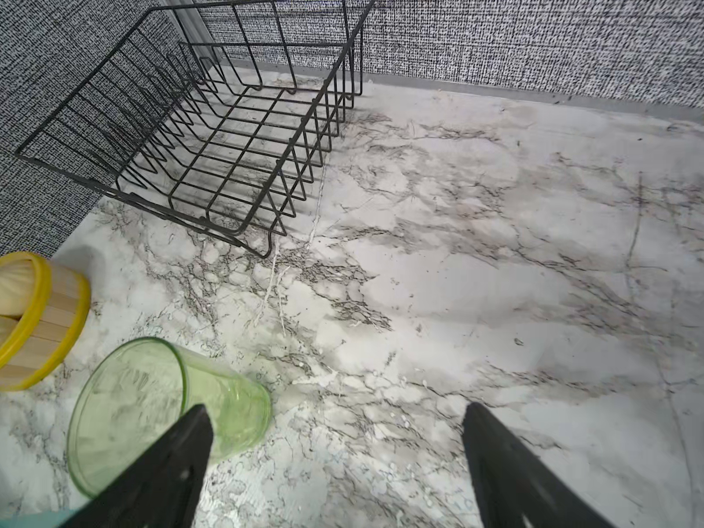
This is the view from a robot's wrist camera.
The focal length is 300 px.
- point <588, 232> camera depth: 30 cm.
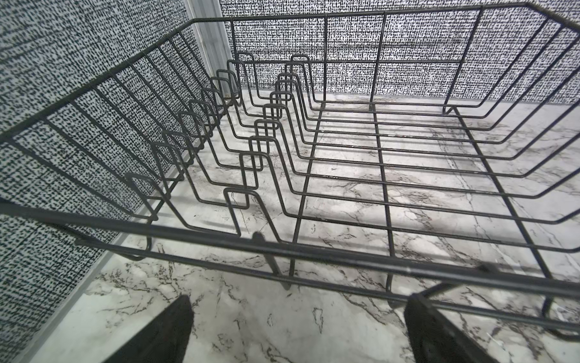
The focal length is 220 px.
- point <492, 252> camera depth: 18 cm.
